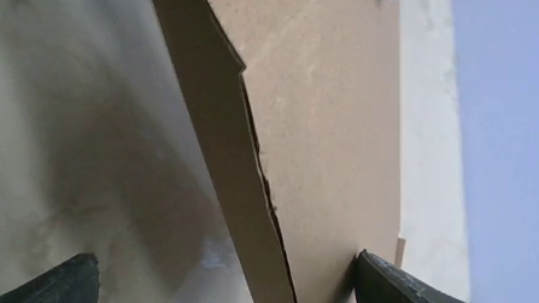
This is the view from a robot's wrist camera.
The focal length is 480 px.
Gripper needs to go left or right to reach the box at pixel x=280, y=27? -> right
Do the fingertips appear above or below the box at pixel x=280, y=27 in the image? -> below
